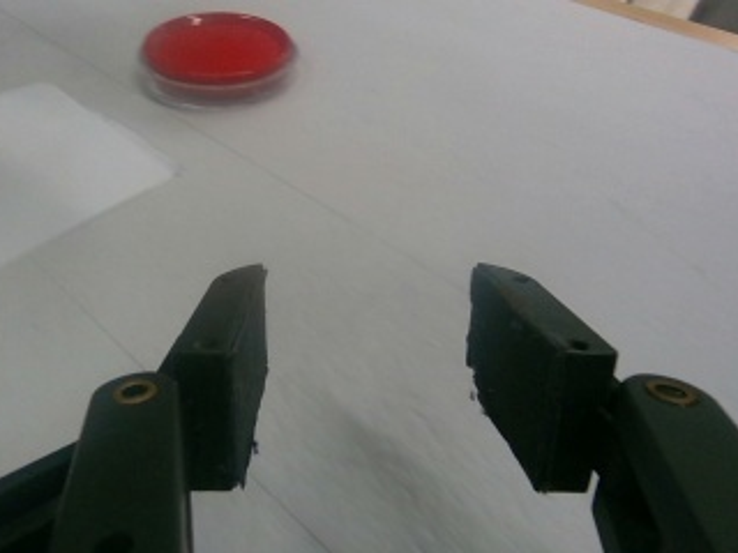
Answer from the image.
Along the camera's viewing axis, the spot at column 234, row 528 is 4.6 in out.
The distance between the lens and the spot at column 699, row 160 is 9.8 in.
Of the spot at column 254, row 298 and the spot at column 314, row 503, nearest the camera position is the spot at column 254, row 298.
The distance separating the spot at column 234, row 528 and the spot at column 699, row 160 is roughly 10.1 in.
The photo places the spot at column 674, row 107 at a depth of 11.1 in.
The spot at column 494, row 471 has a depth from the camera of 5.3 in.
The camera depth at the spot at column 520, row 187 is 8.6 in.
